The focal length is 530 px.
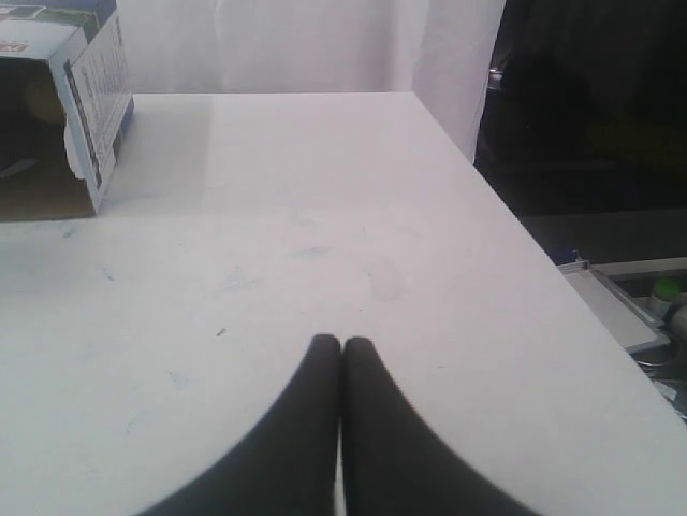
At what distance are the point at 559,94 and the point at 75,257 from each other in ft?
7.248

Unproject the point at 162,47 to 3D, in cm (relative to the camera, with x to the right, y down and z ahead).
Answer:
(-24.5, -25.6, 72.7)

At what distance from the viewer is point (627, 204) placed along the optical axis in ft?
6.456

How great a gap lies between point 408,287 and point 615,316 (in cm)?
118.5

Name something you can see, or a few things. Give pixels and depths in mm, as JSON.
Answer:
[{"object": "box", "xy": [100, 102], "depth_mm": 493}]

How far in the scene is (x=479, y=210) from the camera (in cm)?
49.3

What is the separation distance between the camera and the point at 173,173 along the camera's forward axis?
0.523 m

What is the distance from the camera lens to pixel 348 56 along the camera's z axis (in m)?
0.782

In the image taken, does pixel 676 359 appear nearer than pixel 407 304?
No

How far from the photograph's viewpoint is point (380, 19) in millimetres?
760

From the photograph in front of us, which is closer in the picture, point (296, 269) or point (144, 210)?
point (296, 269)

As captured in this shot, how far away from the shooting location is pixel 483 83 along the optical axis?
0.817 meters

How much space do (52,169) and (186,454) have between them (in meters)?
0.272

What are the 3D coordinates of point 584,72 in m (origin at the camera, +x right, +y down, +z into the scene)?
(0.970, -0.651, 2.136)

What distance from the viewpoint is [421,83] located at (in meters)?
0.799

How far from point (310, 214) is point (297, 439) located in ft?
1.318

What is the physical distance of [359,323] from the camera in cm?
36.2

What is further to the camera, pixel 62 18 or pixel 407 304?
pixel 62 18
